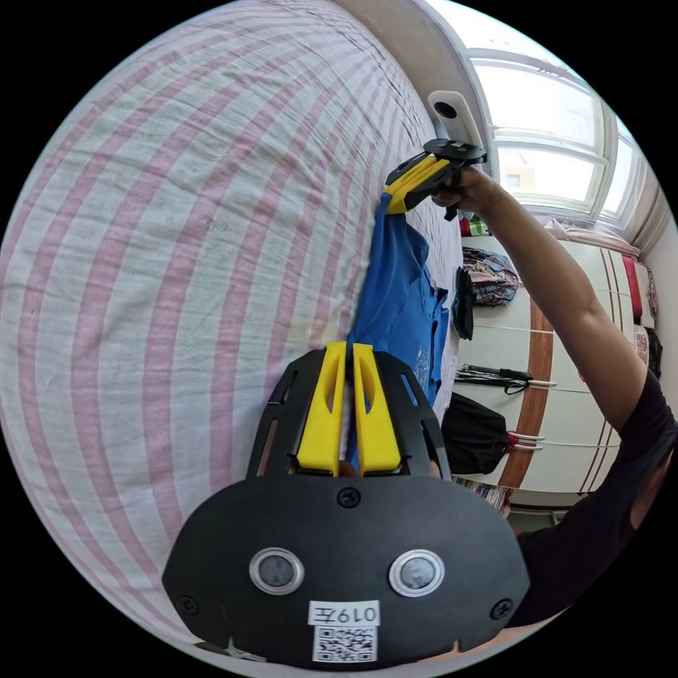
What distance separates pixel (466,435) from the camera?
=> 2712 mm
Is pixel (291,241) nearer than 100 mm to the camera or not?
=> no
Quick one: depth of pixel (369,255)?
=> 423 mm
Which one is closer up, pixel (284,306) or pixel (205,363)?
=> pixel (205,363)
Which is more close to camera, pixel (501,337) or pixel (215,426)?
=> pixel (215,426)
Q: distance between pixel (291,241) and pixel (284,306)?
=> 94 mm
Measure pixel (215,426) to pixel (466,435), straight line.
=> 3657 mm
